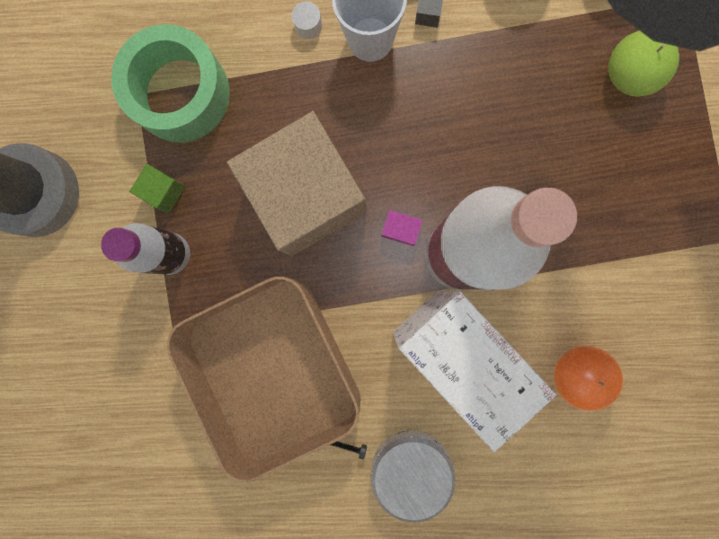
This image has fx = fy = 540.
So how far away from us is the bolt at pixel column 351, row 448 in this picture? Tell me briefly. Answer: The camera is 56.8 cm from the bolt at pixel column 351, row 448.
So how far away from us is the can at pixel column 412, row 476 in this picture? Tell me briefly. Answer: The camera is 54.1 cm from the can at pixel column 412, row 476.
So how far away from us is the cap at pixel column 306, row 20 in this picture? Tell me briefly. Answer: The camera is 57.6 cm from the cap at pixel column 306, row 20.
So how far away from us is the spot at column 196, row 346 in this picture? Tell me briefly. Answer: The camera is 58.5 cm from the spot at column 196, row 346.
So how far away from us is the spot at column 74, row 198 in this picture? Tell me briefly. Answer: The camera is 58.7 cm from the spot at column 74, row 198.
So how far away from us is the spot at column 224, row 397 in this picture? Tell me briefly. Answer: The camera is 58.2 cm from the spot at column 224, row 397.
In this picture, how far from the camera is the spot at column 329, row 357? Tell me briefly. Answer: 57.9 cm or so.
